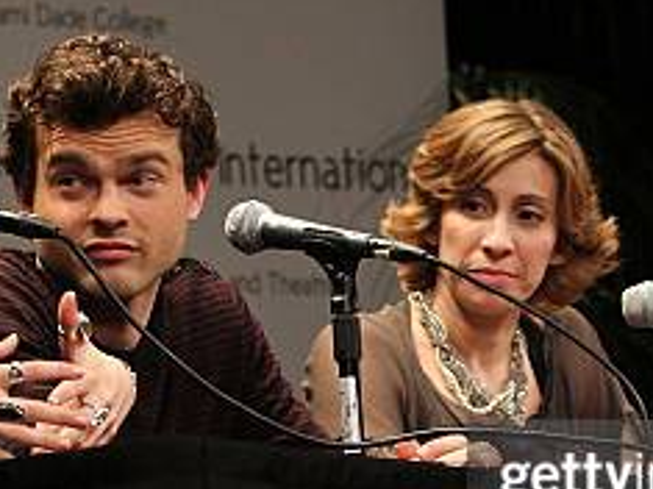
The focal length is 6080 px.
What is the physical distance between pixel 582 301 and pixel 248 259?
90cm

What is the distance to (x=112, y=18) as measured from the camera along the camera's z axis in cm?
1136

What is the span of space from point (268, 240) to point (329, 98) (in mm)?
5390

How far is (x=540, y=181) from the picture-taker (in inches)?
345

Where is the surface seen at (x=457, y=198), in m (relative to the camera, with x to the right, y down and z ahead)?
(0.19, -0.07, 8.80)

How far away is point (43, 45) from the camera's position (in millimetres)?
11137

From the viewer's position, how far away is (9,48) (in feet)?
36.2

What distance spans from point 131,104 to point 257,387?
1.64ft

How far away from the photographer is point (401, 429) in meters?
8.43

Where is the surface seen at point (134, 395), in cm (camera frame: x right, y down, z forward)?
(-21, 17, 665)

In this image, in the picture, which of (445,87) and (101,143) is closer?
(101,143)

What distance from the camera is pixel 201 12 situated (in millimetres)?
11623

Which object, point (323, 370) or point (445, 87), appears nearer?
point (323, 370)

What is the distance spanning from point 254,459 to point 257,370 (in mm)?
2610

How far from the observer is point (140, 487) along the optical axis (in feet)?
16.4

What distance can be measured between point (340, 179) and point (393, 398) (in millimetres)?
3319

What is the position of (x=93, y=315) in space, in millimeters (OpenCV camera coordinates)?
(-286, 87, 7440)

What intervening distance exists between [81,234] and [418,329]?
1.46 meters

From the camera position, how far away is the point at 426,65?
12.2 meters

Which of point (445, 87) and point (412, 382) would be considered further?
point (445, 87)

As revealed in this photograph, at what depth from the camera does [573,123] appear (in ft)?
40.8
